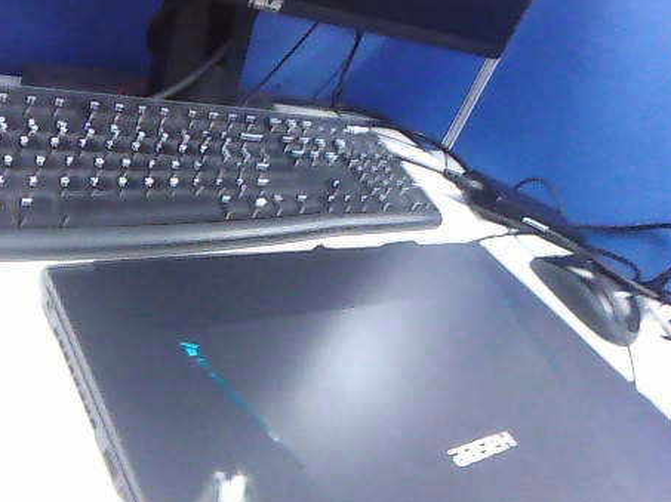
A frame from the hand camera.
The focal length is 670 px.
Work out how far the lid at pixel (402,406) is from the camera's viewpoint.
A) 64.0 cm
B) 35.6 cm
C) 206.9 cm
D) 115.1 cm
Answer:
B) 35.6 cm
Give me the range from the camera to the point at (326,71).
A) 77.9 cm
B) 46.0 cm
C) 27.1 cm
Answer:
A) 77.9 cm
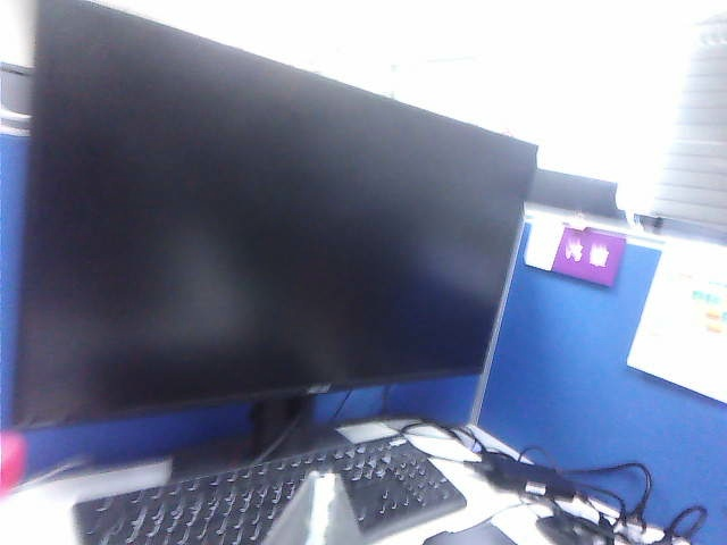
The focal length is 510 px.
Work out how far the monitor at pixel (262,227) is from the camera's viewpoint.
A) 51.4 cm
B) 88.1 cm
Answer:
A) 51.4 cm
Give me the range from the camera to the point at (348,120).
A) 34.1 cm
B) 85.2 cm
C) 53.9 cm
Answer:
C) 53.9 cm
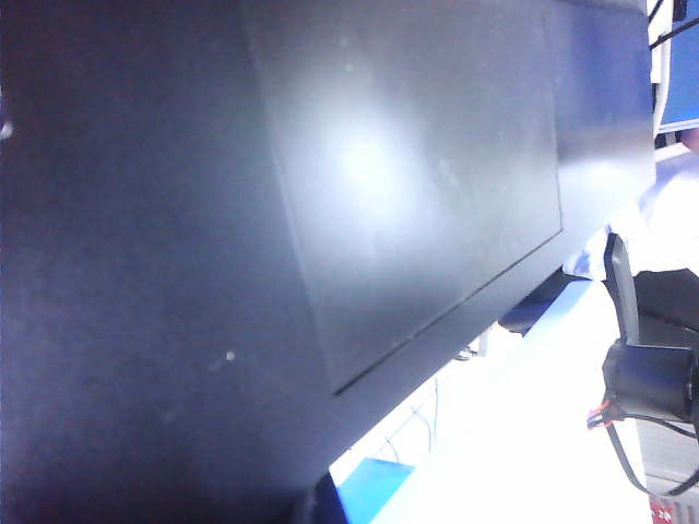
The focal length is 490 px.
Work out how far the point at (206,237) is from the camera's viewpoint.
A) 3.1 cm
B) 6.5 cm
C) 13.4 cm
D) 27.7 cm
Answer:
B) 6.5 cm
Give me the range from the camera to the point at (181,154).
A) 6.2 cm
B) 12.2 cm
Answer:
A) 6.2 cm
